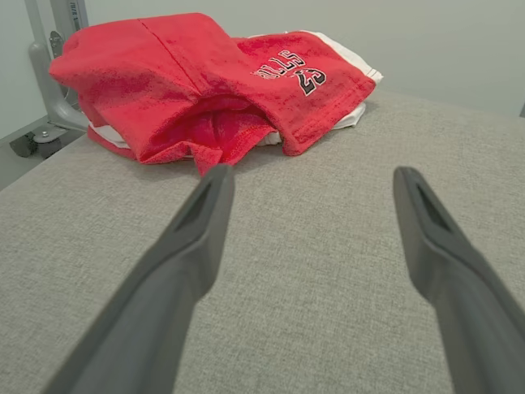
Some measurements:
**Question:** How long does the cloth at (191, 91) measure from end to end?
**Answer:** 269 millimetres.

